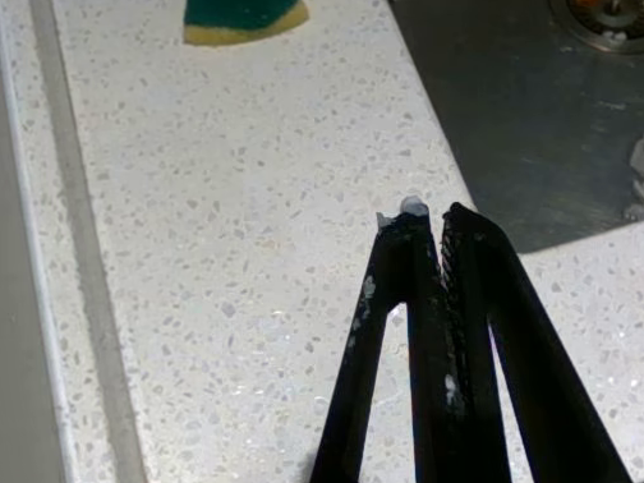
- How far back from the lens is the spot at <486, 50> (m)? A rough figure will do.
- 0.66 m.
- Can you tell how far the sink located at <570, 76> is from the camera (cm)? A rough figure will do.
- 65 cm.
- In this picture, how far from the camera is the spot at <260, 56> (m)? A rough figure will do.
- 0.39 m.
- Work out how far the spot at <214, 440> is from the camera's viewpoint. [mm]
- 316 mm.
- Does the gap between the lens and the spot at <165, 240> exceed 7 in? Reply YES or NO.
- YES.
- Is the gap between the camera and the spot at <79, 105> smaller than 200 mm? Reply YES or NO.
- NO.
